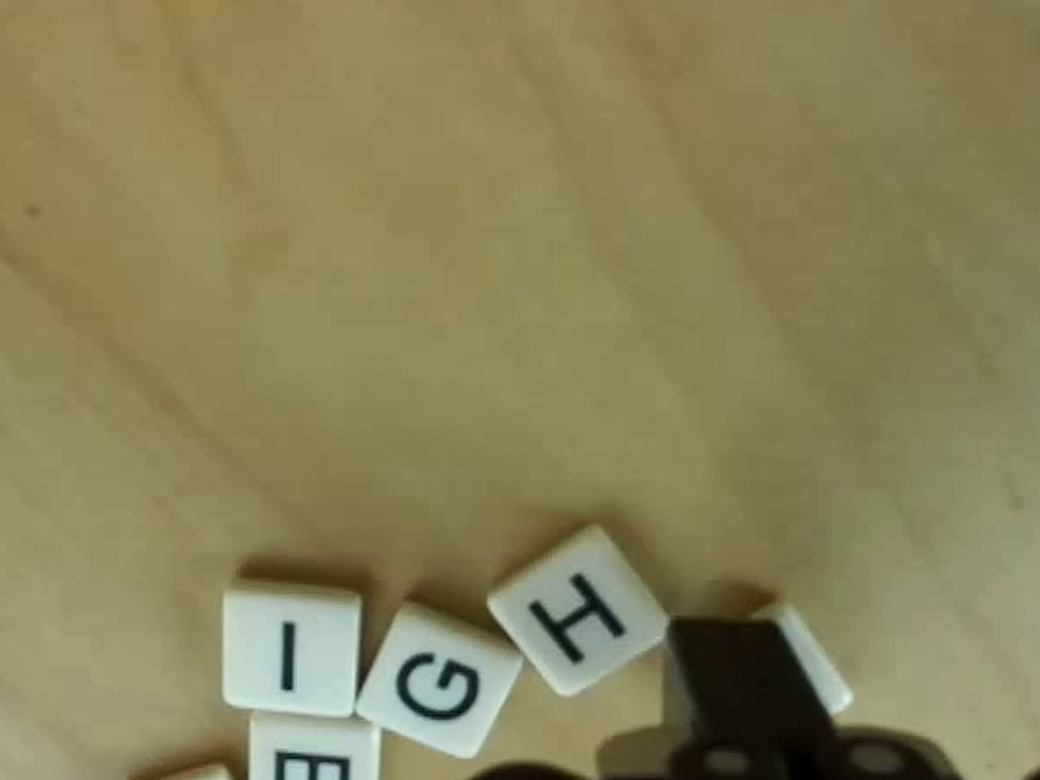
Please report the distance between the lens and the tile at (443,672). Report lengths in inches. 7.1 inches
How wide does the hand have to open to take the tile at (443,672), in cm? 1.9 centimeters
